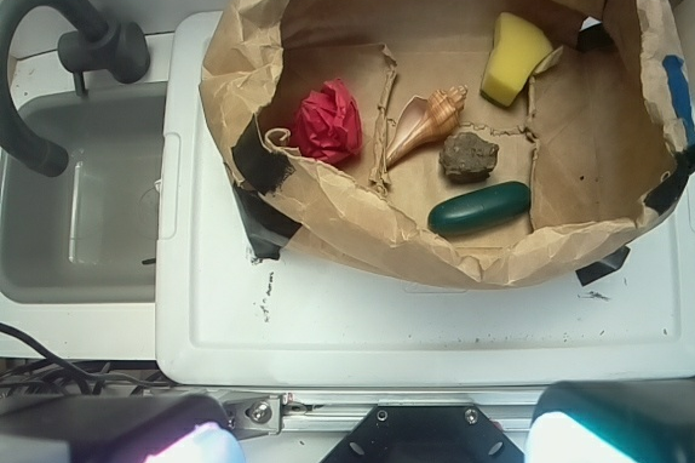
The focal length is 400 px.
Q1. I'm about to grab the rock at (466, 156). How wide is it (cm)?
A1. 3.7

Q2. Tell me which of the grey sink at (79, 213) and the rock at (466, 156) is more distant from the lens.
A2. grey sink

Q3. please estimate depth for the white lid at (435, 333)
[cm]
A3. 28.3

